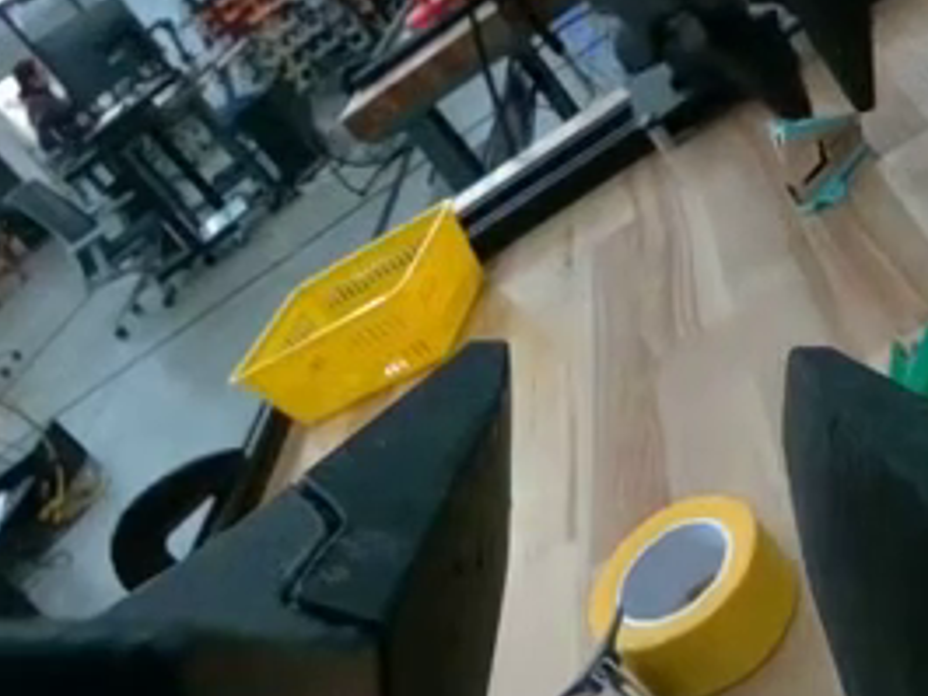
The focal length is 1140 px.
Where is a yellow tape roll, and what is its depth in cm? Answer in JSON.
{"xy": [698, 571], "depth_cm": 34.9}
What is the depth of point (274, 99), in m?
4.404
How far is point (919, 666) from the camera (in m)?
0.079
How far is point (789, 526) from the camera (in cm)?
37.8
